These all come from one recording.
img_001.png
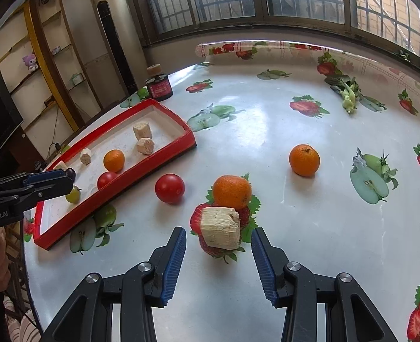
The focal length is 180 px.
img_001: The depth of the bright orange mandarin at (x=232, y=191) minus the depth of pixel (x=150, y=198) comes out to -5.2 cm.
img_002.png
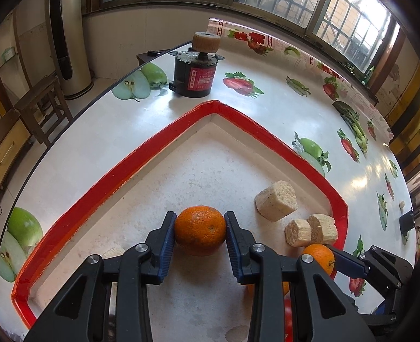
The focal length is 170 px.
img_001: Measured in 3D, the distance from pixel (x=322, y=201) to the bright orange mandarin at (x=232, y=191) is 9.7 cm.
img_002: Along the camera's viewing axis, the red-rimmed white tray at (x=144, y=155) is 12.7 cm out.
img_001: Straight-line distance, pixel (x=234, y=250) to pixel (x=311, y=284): 9.5 cm.
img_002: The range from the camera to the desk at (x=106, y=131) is 14.8 cm.
